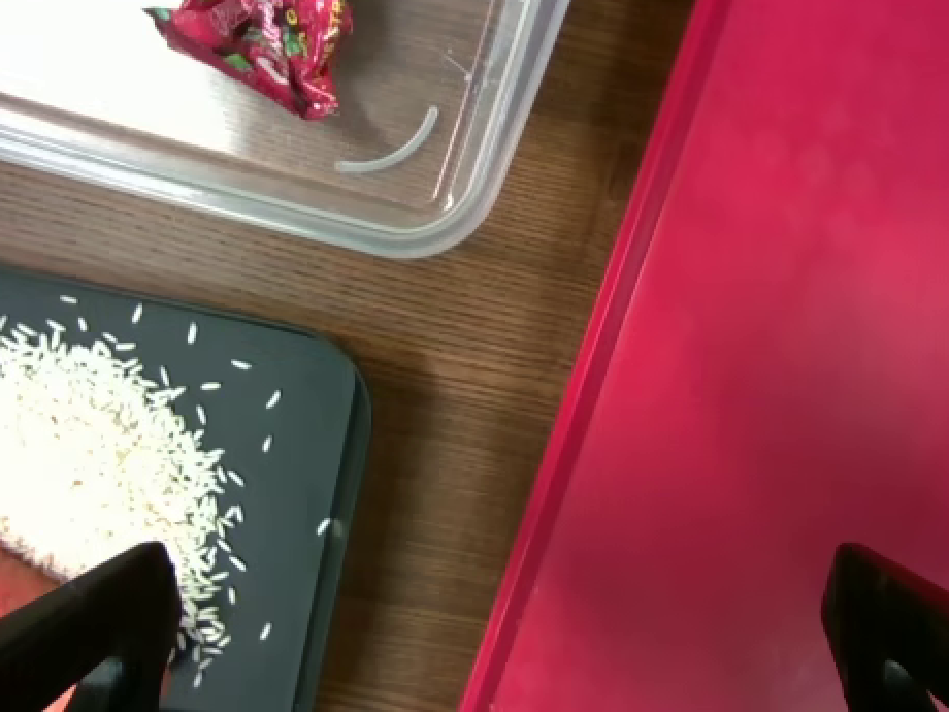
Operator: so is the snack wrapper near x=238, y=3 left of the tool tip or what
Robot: Yes
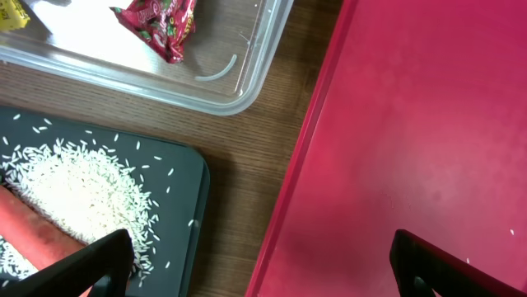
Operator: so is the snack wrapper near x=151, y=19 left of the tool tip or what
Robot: Yes
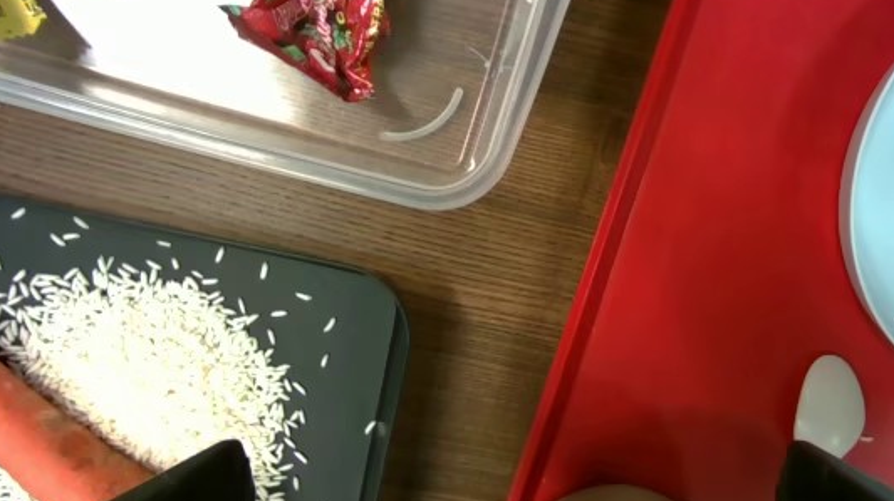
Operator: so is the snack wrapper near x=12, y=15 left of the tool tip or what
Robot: Yes
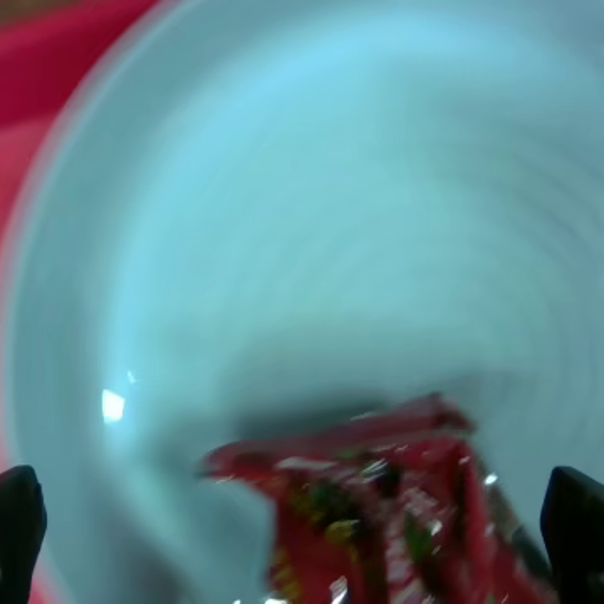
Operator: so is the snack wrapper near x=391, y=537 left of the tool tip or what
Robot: No
